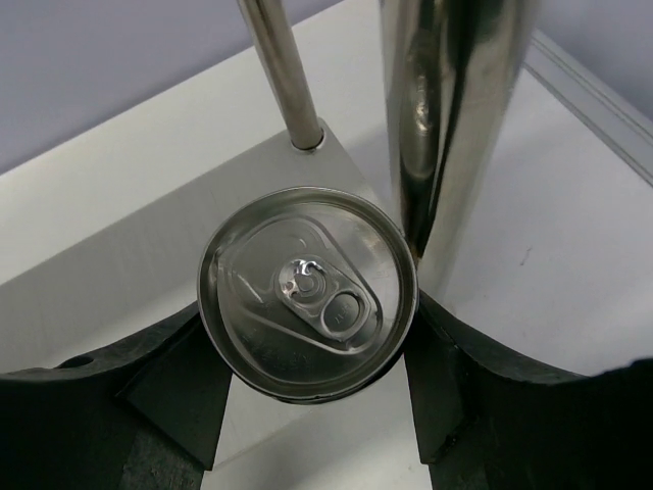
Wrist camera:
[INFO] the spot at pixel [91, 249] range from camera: 309 millimetres
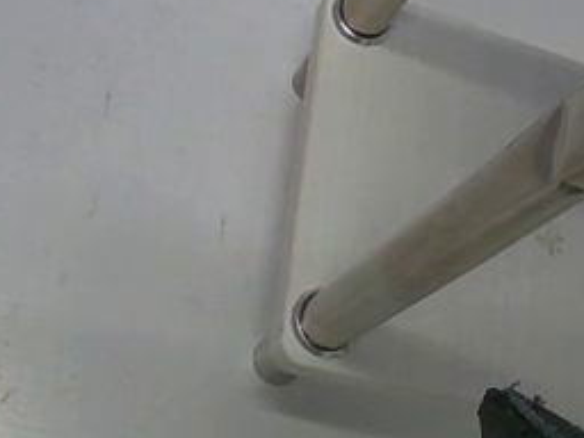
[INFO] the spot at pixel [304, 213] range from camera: 395 millimetres
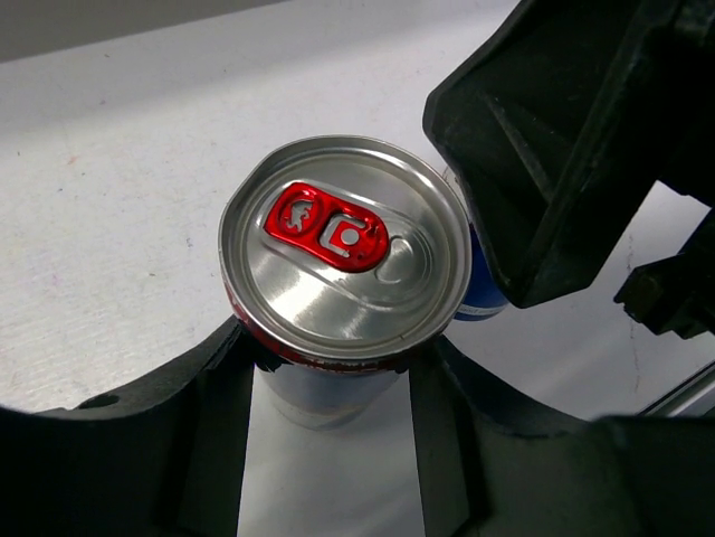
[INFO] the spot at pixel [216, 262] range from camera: 221 millimetres
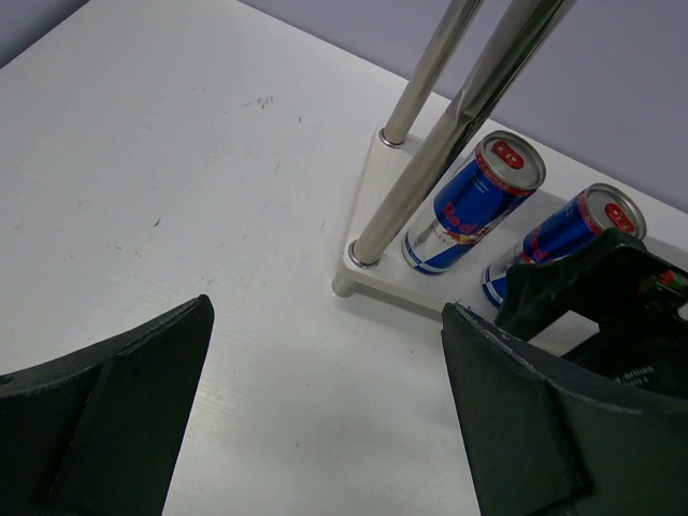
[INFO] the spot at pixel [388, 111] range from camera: 581 millimetres
